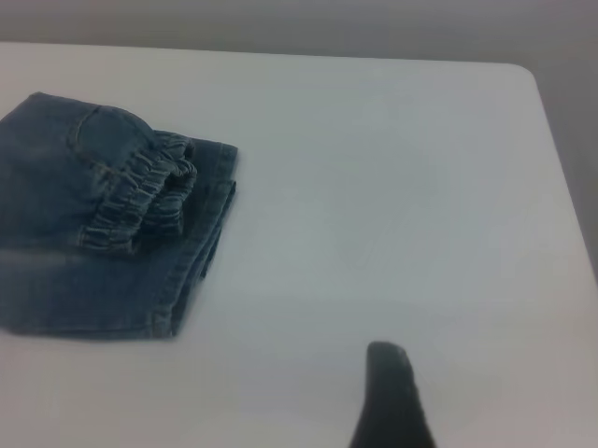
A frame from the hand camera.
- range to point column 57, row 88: 0.69 metres.
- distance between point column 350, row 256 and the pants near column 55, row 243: 0.26 metres.
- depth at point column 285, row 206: 0.58 metres.
